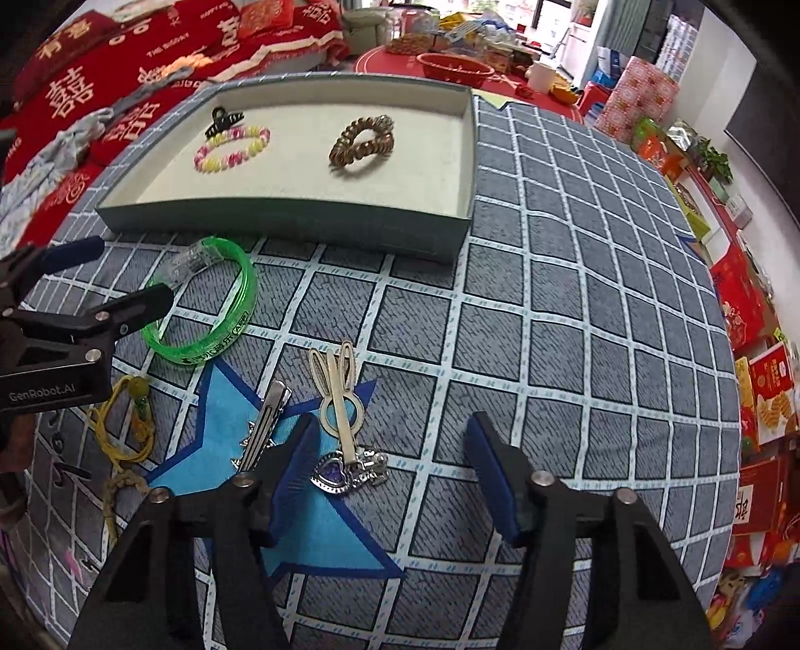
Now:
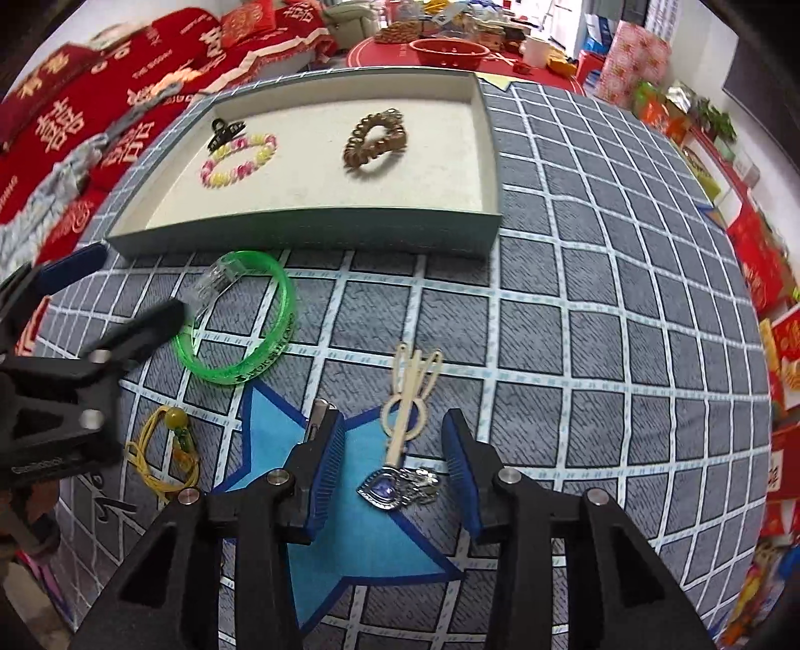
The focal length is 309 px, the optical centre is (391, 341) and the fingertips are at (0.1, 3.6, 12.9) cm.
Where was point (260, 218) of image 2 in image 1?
[244, 204]
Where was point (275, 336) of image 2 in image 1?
[235, 318]
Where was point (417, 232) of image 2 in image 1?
[388, 231]
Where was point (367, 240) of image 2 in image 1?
[340, 234]
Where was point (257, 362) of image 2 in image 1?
[217, 341]
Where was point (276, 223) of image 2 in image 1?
[258, 210]
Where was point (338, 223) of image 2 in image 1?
[316, 216]
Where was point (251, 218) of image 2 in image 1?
[236, 203]
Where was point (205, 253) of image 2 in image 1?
[187, 234]
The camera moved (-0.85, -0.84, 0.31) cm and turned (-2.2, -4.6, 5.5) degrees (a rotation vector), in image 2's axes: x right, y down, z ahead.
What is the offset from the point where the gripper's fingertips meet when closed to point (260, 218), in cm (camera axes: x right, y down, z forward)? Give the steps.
In image 1: (244, 204)
Lens distortion: too large to triangulate
Estimated depth ~ 13.9 cm
Right of the camera ~ -6.7 cm
Down from the camera ~ -6.3 cm
From the fingertips = (right, down, depth) - fingertips = (-6.7, -6.3, 13.9) - (0.1, 3.6, 12.9) = (-6.8, -9.9, 1.0) cm
Would the fingertips close on that exact spot? no
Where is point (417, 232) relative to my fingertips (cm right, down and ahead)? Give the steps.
In image 1: (388, 231)
Lens distortion: too large to triangulate
Estimated depth ~ 14.0 cm
Right of the camera ~ 1.2 cm
Down from the camera ~ -5.2 cm
From the fingertips = (right, down, depth) - fingertips = (1.2, -5.2, 14.0) - (0.1, 3.6, 12.9) = (1.1, -8.8, 1.1) cm
Would the fingertips close on that exact spot? no
